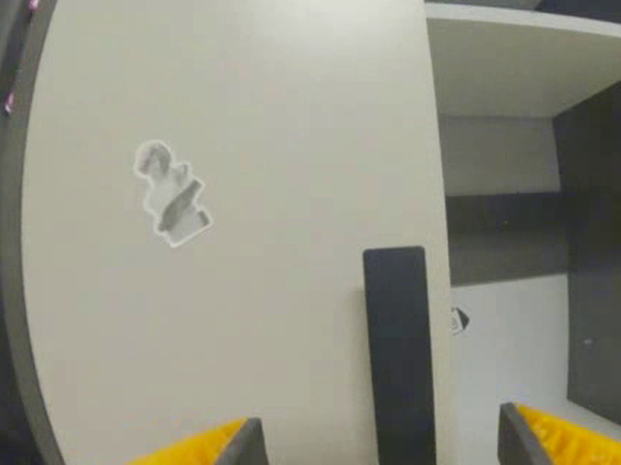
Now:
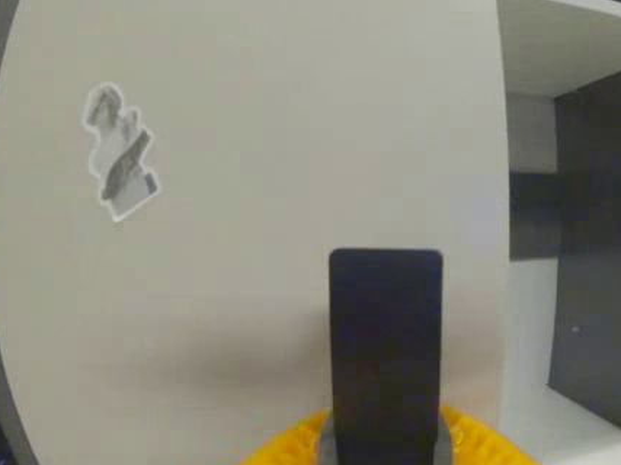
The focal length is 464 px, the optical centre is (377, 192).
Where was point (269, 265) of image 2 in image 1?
[295, 267]
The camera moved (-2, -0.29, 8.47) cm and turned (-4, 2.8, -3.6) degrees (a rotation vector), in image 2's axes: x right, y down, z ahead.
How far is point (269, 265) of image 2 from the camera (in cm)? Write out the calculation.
Match in image 1: (295, 267)
Lens distortion: too large to triangulate
Estimated depth ≈ 15.1 cm
